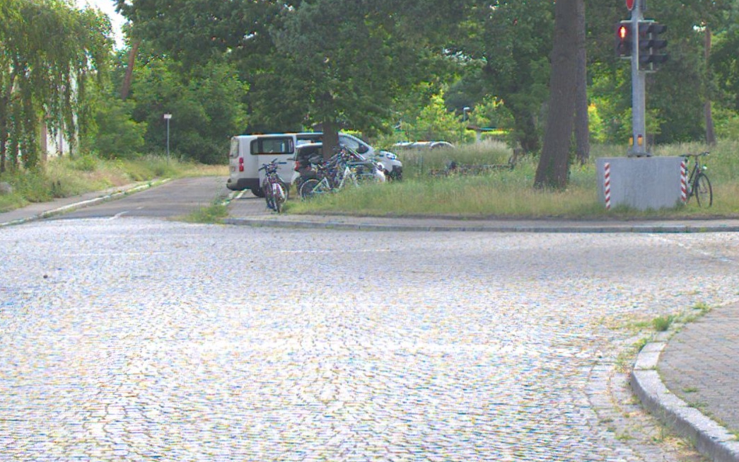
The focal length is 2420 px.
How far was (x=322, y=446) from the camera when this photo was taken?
12134 millimetres

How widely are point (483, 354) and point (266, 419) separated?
14.3 ft

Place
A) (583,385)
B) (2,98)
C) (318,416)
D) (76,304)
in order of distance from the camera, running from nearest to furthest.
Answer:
(318,416), (583,385), (76,304), (2,98)

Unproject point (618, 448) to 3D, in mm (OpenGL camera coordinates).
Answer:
(1257, -1092, -12285)

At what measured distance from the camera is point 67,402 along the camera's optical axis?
553 inches

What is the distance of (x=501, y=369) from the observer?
16260 millimetres

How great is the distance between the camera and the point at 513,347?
1791 centimetres

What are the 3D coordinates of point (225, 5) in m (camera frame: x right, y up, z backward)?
(-3.73, 5.81, -62.66)

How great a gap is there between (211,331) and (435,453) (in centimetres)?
734

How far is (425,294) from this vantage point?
23242mm

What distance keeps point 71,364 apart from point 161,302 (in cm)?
574

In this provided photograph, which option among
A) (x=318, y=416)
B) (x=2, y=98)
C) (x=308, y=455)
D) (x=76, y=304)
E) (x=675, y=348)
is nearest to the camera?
(x=308, y=455)

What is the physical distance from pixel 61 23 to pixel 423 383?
58.8 m

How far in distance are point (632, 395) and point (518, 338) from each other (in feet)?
12.3

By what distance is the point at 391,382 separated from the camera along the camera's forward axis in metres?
15.3

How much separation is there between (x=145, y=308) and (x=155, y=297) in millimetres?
1602

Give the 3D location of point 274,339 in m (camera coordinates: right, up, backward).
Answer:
(-0.71, -0.81, -18.29)

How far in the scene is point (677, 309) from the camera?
21.8 meters

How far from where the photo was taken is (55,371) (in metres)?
16.2

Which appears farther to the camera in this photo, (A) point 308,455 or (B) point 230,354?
(B) point 230,354

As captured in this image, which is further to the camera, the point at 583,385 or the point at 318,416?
the point at 583,385

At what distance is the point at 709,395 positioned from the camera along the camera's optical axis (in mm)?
13789

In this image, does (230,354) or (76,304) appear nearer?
(230,354)
